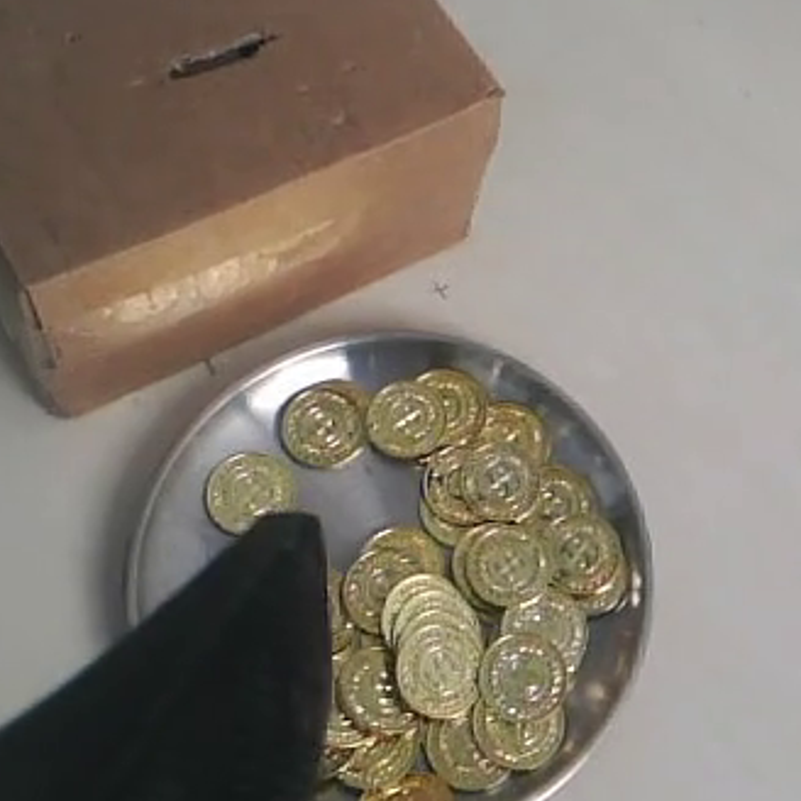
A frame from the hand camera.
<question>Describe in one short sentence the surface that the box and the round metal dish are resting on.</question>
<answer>They are resting on a plain, pale surface with small dark marks on it.</answer>
<question>how far forward along the gripper's pointing direction is the box located at (x=194, y=167) relative to the finger tips
Reply in plain English.</question>
<answer>Around 325 millimeters to go.</answer>
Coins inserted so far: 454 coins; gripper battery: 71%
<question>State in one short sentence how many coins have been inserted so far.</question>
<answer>So far, 454 coins have been inserted.</answer>
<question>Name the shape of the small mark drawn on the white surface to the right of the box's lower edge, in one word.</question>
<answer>Cross</answer>
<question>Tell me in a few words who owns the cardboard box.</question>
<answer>Can't tell from the photo.</answer>
